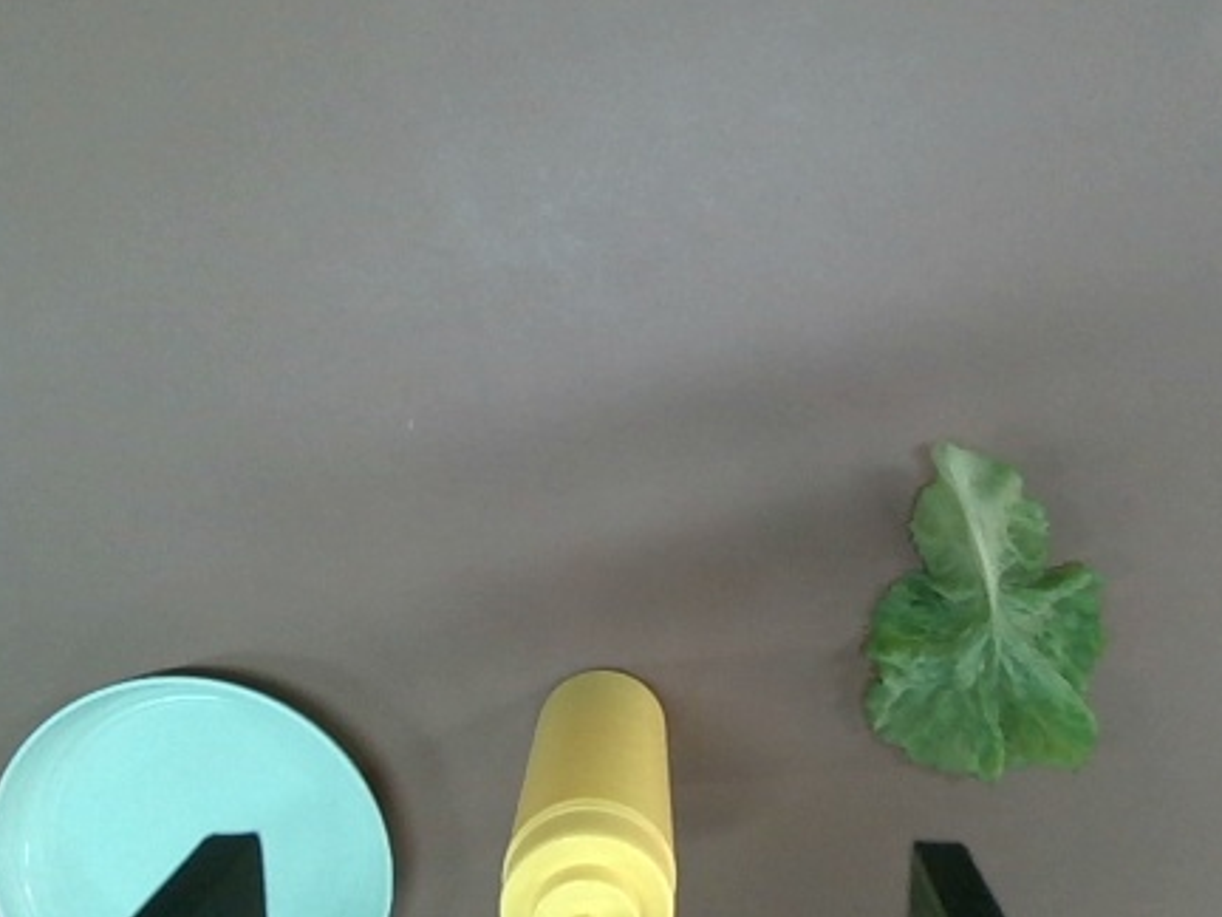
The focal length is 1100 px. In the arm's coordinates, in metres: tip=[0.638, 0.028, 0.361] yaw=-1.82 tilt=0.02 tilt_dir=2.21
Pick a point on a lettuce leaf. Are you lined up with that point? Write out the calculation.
Lettuce leaf: at (988, 635)
Spot straight below the gripper: (652, 491)
Offset right in the image ≈ 0.158 m
Offset up in the image ≈ -0.068 m
Image right, in the arm's axes = (cos(yaw), sin(yaw)) = (cos(-1.82), sin(-1.82)) = (-0.247, -0.969)
Image up, in the arm's axes = (-sin(yaw), cos(yaw)) = (0.969, -0.247)
Move = offset right × image right + offset up × image up = 0.158 × (-0.247, -0.969) + (-0.068) × (0.969, -0.247) = (-0.105, -0.136) m
New position = tip + move = (0.638, 0.028) + (-0.105, -0.136) = (0.533, -0.108) m
Distance to move = √((-0.105)² + (-0.136)²) = 0.172 m
Lined up (within 0.02 m)? 0.172 ≥ 0.02, so no
